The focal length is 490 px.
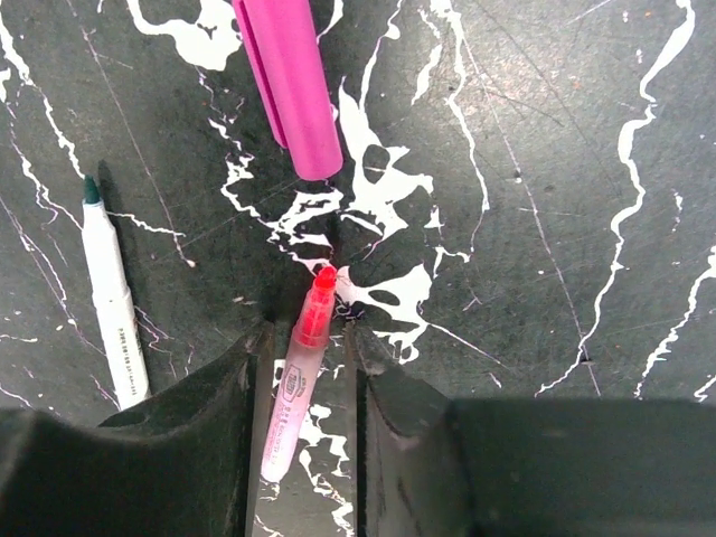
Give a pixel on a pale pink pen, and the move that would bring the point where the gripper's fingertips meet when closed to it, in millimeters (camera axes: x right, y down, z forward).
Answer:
(297, 392), offset (-3, 20, 4)

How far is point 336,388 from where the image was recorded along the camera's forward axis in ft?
0.554

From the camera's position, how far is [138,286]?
0.450 ft

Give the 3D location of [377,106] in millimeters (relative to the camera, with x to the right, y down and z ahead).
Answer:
(4, -36, 108)

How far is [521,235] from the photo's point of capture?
131 mm

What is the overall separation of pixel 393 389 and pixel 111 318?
0.292 feet

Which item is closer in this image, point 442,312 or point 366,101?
point 366,101

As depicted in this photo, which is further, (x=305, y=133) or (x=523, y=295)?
(x=523, y=295)

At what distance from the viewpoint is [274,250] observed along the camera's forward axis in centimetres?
13.1

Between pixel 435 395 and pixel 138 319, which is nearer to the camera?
pixel 435 395

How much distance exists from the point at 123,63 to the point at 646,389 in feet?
0.617

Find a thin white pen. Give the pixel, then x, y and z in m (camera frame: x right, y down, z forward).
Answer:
(112, 314), at (-0.070, 0.013, 0.133)

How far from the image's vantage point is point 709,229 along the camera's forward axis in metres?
0.132

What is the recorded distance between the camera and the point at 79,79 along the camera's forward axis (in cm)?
10.1

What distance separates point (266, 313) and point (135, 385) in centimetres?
5.1

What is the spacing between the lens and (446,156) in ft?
0.380

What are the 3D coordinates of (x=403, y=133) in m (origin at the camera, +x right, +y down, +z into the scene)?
(0.010, -0.031, 0.112)

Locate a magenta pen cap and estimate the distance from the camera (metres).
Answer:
(291, 84), 0.094 metres

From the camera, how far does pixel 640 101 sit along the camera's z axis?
110 mm

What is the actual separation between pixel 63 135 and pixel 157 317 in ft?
0.193
